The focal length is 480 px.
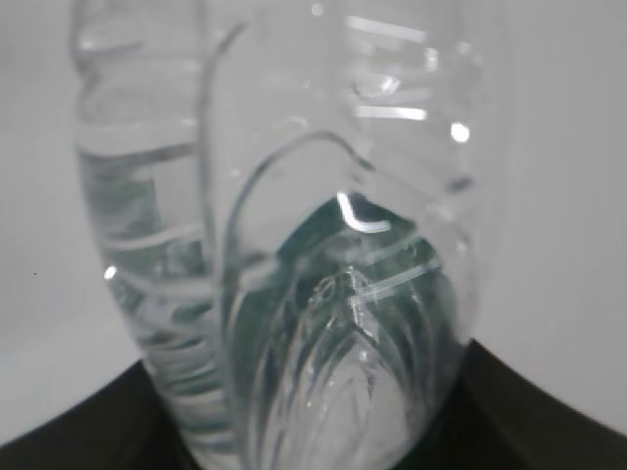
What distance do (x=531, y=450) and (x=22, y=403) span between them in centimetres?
29.1

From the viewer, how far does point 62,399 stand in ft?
0.979

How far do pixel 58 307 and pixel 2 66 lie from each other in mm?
138

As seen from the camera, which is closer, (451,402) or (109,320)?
(451,402)

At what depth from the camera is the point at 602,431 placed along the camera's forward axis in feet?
0.219

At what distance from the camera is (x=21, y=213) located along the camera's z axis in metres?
0.256

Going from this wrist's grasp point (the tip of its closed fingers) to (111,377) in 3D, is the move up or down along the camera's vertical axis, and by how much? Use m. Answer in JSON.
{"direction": "down", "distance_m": 0.088}

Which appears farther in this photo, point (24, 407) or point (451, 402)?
point (24, 407)

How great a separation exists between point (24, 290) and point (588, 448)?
280 mm

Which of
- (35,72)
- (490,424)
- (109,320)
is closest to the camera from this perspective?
(490,424)

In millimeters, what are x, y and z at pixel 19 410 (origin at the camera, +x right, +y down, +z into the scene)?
(-163, 107, 266)

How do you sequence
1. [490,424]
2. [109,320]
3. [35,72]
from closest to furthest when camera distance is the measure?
[490,424] < [35,72] < [109,320]

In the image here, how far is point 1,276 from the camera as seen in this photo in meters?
0.248

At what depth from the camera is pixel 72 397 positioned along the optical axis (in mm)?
307

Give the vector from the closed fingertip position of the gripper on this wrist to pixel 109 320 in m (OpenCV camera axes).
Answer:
(-0.142, 0.046, 0.214)

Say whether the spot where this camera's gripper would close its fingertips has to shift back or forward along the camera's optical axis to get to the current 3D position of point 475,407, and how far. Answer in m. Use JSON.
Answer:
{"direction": "back", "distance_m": 0.047}

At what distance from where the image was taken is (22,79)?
248mm

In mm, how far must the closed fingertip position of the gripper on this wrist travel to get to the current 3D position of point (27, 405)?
235

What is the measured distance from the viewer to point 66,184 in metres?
0.283

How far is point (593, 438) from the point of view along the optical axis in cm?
6.5

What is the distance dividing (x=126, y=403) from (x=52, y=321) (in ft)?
0.812

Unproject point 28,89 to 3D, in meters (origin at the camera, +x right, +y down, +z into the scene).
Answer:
(-0.150, -0.067, 0.253)

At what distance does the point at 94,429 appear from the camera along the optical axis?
6.7cm

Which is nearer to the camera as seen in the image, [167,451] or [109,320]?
[167,451]

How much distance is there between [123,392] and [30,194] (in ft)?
0.733

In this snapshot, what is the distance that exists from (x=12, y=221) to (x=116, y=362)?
14.0 centimetres

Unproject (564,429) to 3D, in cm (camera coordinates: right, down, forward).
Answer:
(3.4, 2.9, 6.7)
